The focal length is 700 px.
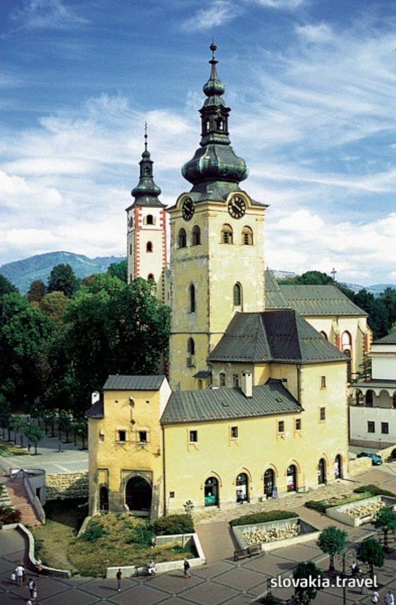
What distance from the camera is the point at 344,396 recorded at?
48062 millimetres

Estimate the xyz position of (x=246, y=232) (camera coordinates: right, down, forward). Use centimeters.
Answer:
(358, -519, 5234)

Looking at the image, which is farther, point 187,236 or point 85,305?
point 85,305

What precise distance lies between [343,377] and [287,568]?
19256mm

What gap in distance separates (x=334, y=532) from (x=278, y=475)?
12649 millimetres

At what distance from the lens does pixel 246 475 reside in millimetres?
41594

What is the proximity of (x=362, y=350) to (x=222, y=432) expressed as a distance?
114 feet

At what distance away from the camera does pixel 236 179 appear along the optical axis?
53281mm

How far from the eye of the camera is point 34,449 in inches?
2328

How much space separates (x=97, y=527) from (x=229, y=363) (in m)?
15.2

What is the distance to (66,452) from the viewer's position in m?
56.3

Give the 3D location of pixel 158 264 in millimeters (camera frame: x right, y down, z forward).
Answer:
(-4494, -4305, 79562)

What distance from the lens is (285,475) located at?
4334 centimetres

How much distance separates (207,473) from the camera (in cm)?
4009

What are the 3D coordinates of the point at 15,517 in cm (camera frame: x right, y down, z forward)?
(-1023, 1204, 3944)

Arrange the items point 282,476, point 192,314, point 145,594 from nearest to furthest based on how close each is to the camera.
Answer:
point 145,594
point 282,476
point 192,314

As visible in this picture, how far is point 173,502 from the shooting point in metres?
39.2

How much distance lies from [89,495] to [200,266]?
1867 centimetres

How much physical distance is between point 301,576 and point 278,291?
41.2 meters

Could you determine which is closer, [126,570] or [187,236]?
[126,570]

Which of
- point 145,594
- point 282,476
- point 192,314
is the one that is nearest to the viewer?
point 145,594

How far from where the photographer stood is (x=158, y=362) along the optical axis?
6256 cm

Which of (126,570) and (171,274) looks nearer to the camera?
(126,570)
